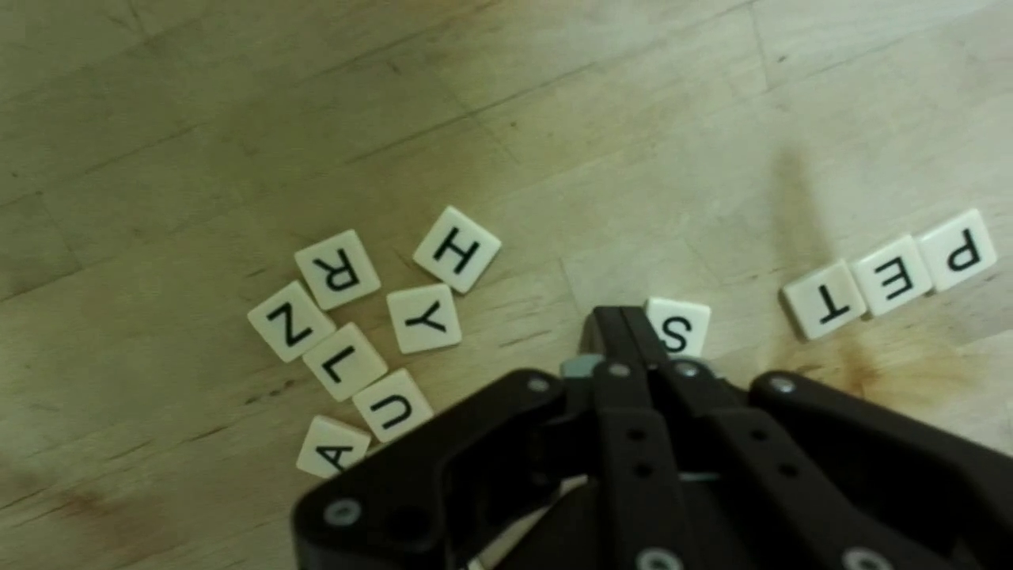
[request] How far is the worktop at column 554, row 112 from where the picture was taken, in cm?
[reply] 15.8 centimeters
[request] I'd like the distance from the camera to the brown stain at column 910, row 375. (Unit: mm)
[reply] 180 millimeters
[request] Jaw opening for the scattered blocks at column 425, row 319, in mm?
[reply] 19 millimeters
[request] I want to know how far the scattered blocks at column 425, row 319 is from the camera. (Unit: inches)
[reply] 6.6 inches
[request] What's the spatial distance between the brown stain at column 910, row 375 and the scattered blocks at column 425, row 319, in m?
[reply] 0.150 meters
